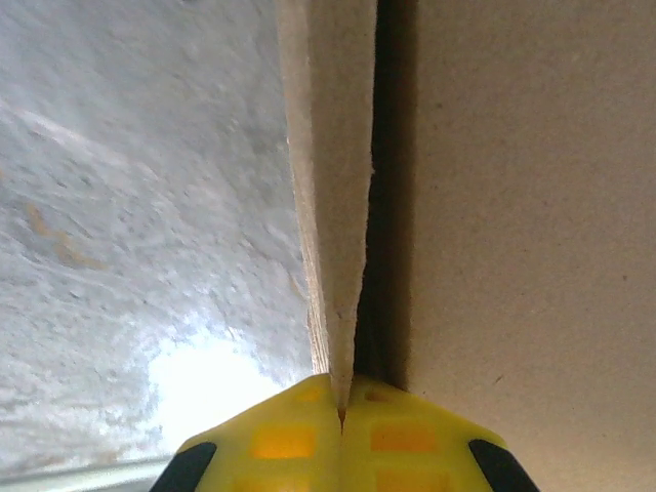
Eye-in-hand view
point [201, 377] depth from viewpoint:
21.7 cm
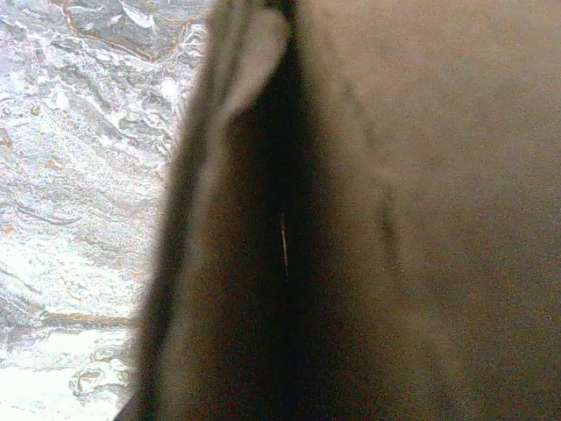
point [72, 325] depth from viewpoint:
28.9 cm
